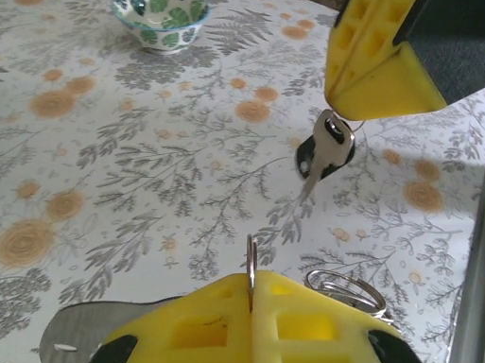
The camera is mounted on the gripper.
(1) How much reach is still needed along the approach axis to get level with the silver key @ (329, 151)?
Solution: 7.6 cm
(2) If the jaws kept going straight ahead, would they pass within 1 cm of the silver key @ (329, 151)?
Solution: no
